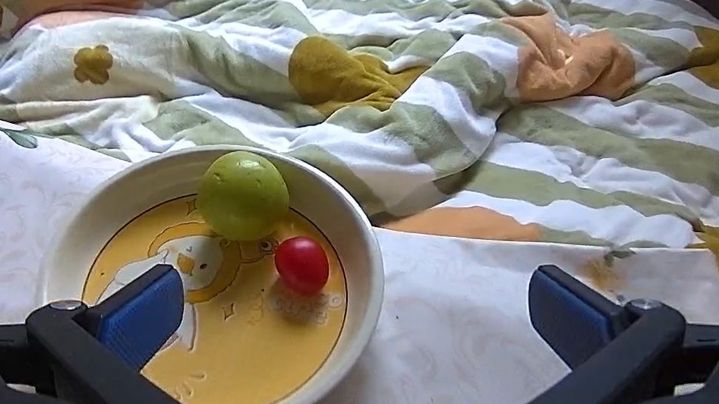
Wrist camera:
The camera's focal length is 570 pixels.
The real-world width of the green apple at column 240, row 196 is close to 2 inches.
The estimated depth of the red tomato at column 304, row 272 from the camera is 12 inches.
The red tomato at column 304, row 272 has a width of 1 inch.
